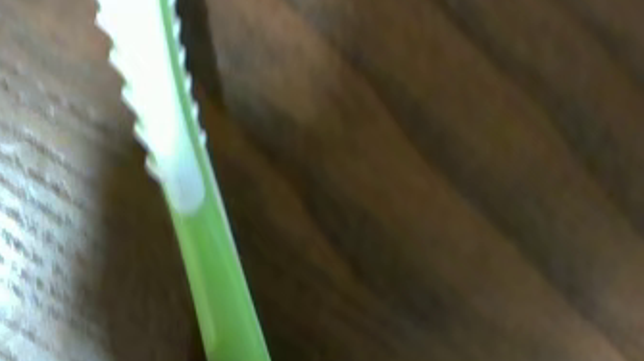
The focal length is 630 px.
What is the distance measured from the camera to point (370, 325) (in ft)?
0.324

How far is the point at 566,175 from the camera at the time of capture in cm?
9.9

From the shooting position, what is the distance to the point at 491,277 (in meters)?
0.101

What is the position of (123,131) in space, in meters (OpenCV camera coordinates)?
(-0.028, -0.007, 0.085)

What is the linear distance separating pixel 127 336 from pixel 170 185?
2.6 cm

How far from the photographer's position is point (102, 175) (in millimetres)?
86

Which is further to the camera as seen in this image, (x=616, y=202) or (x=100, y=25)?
(x=616, y=202)

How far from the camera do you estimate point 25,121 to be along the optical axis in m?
0.082

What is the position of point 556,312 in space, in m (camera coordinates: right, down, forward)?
(0.037, 0.021, 0.104)

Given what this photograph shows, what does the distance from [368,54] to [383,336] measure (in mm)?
44

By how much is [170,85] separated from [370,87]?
28 millimetres

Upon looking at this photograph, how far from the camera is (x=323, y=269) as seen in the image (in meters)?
0.095

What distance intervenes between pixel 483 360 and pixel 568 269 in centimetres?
1.9

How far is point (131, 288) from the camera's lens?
0.090m

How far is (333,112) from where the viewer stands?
3.56 inches

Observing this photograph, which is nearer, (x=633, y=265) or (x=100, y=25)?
(x=100, y=25)

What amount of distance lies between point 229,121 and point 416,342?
0.150ft

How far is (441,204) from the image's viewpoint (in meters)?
0.097

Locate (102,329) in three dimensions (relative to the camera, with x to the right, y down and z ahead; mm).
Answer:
(-33, 22, 90)
